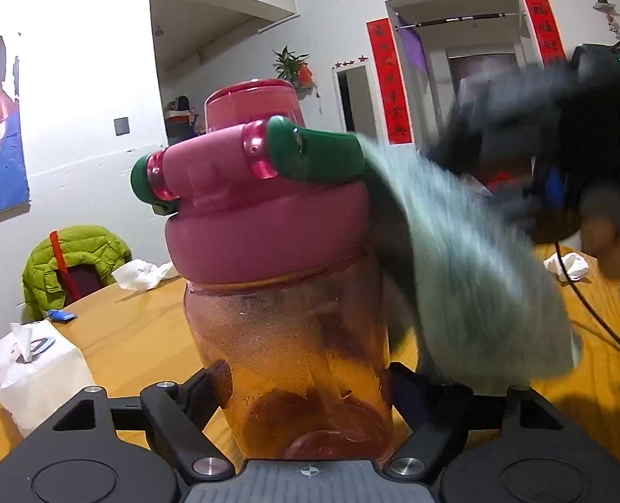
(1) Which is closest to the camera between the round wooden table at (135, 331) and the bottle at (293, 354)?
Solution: the bottle
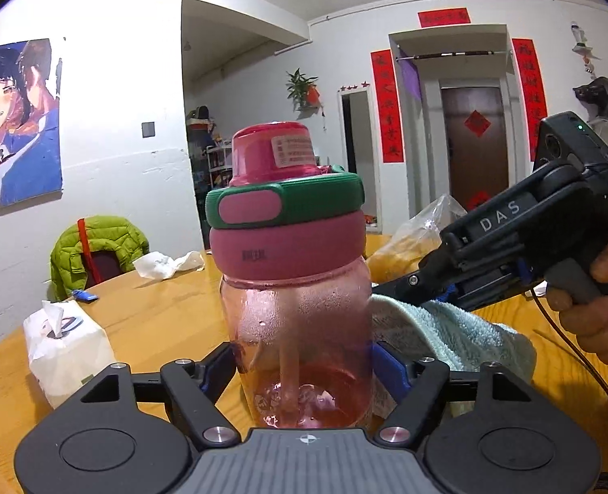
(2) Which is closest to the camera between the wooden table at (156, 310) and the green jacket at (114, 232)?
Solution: the wooden table
